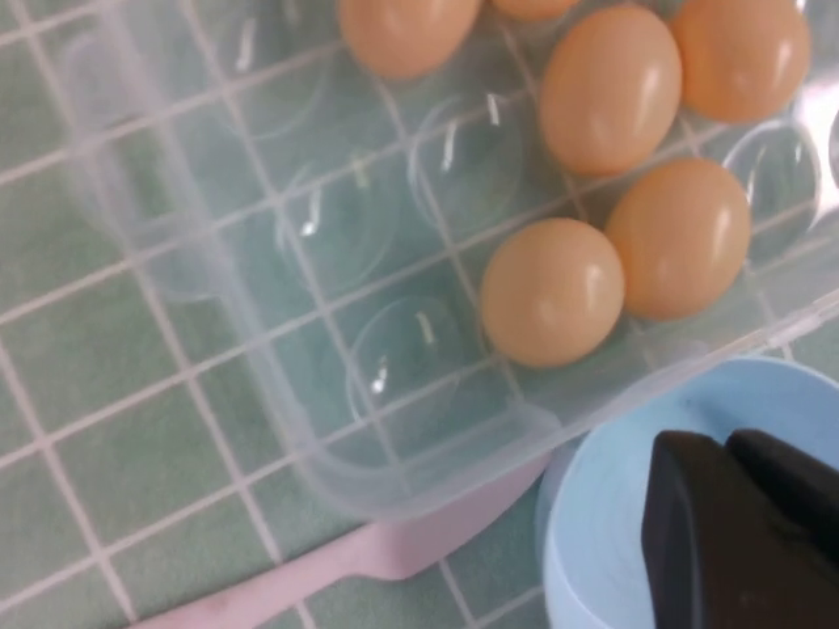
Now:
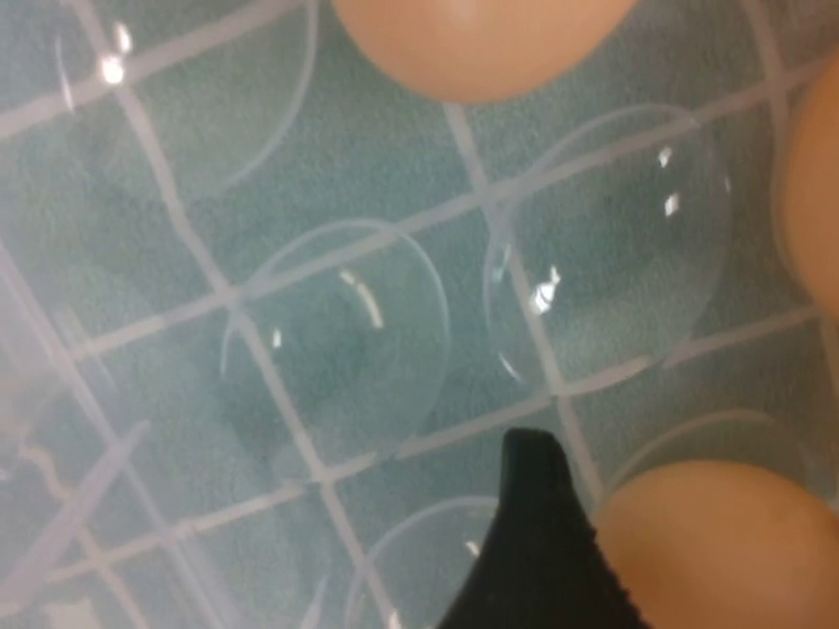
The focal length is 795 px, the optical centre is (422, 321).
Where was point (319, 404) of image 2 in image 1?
[322, 258]
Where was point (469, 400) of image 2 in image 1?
[404, 252]
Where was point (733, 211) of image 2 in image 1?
[524, 146]
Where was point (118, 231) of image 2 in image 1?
[213, 165]
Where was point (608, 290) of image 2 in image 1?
[470, 188]
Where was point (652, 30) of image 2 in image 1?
[475, 64]
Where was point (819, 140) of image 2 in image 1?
[548, 87]
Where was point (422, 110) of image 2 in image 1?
[371, 101]
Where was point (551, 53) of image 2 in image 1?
[433, 36]
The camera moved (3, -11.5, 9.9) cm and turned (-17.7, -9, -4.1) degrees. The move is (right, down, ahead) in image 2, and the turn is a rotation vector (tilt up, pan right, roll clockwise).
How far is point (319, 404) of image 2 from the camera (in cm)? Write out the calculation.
In image 1: (322, 258)
Lens distortion: small
Corrected for the turn = (322, 258) rotated by (17.7, 9, 4.1) degrees = (460, -6)
Shift in y = -6 - 404 = -410 px
Pixels from centre = -6 - 321 = -327 px
Depth = (focal length × move down - pixels from centre × move ahead) / shift = (795 × (-11.5) - (-327) × 9.9) / (-410) = (-9142.5 - (-3237.3)) / (-410) = -5905.2 / (-410) = 14.4 cm
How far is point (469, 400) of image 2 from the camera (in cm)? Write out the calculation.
In image 1: (404, 252)
Lens distortion: small
Corrected for the turn = (404, 252) rotated by (17.7, 9, 4.1) degrees = (549, -10)
Shift in y = -10 - 400 = -410 px
Pixels from centre = -10 - 321 = -331 px
Depth = (focal length × move down - pixels from centre × move ahead) / shift = (795 × (-11.5) - (-331) × 9.9) / (-410) = (-9142.5 - (-3276.9)) / (-410) = -5865.6 / (-410) = 14.3 cm
